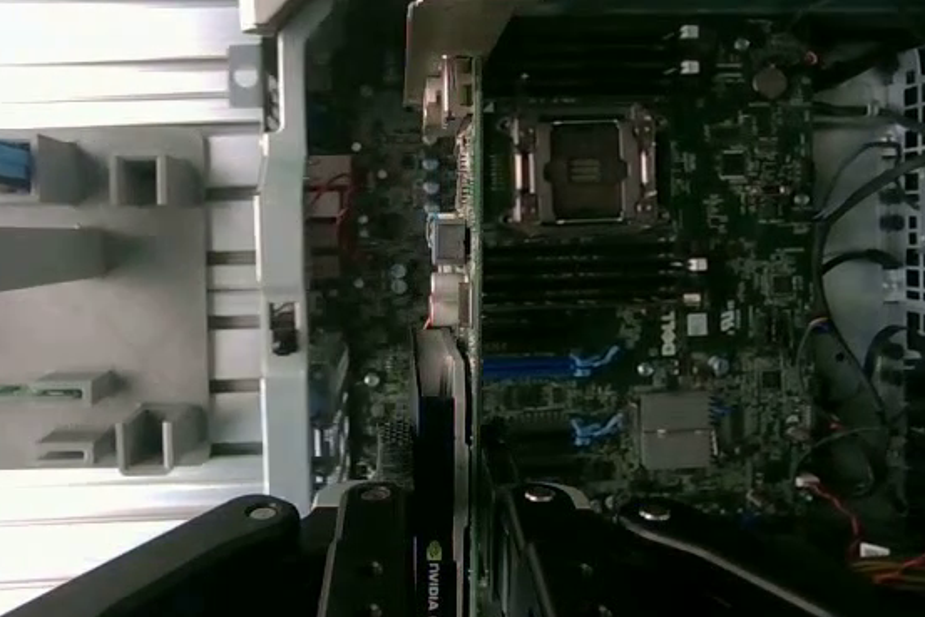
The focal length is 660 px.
Would a ruler show the CPU socket as wider than 4 centimeters?
1. No
2. Yes
2. Yes
